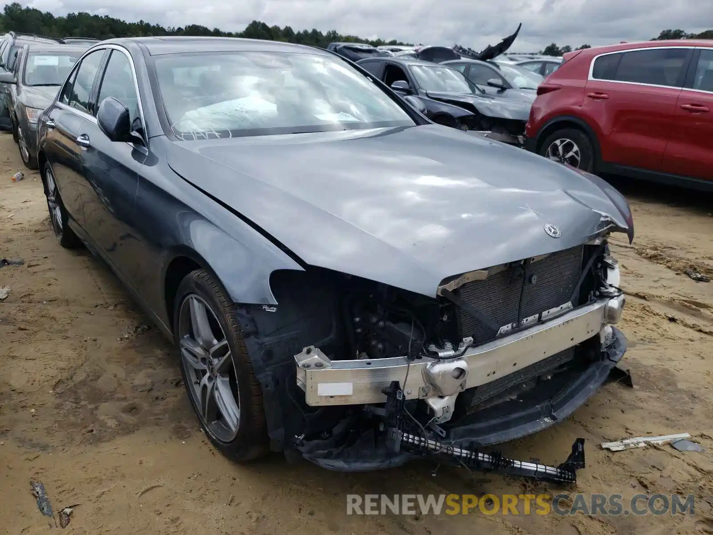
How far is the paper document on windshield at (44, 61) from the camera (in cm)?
851.6
